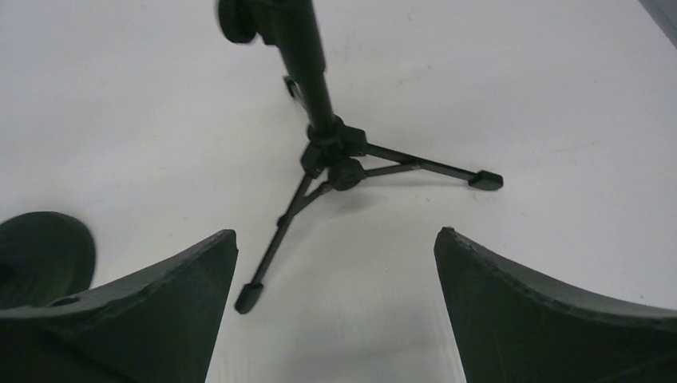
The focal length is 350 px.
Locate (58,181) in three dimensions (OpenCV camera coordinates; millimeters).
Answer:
(-250, -12, 303)

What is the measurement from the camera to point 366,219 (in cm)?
24.9

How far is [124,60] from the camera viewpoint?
0.361 metres

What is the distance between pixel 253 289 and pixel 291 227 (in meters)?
0.052

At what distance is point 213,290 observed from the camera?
0.121m

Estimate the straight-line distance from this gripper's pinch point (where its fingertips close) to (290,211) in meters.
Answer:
0.076

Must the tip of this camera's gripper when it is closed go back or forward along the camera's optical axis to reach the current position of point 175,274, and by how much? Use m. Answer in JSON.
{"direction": "back", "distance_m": 0.056}

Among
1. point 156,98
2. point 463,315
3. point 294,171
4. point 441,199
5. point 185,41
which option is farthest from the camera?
point 185,41

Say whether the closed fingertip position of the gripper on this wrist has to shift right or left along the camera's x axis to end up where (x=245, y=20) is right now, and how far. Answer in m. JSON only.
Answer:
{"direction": "left", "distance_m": 0.035}

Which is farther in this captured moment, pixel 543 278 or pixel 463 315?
pixel 463 315

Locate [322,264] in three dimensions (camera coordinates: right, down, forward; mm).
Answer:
(-11, 49, 239)

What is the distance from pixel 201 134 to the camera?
30.4cm

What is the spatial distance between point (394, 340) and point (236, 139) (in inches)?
7.98

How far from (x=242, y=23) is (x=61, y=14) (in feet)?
1.426

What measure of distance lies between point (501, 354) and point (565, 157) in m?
0.209

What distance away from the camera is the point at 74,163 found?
0.310m

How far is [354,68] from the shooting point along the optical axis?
31.1cm

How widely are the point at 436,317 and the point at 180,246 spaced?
19.1 centimetres

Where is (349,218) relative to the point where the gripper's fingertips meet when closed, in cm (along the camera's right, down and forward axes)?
(0.9, -0.1, 10.2)

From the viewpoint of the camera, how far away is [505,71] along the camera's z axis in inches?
11.23

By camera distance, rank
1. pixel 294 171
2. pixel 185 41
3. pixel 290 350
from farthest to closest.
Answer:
1. pixel 185 41
2. pixel 294 171
3. pixel 290 350

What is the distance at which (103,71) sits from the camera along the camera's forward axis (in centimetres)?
35.8

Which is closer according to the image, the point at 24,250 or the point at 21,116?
the point at 24,250

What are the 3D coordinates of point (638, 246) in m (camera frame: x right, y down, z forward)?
(0.188, 0.033, 0.214)

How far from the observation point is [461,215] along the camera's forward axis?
0.788ft

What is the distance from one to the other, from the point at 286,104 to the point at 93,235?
0.191m

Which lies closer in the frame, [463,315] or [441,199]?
[463,315]
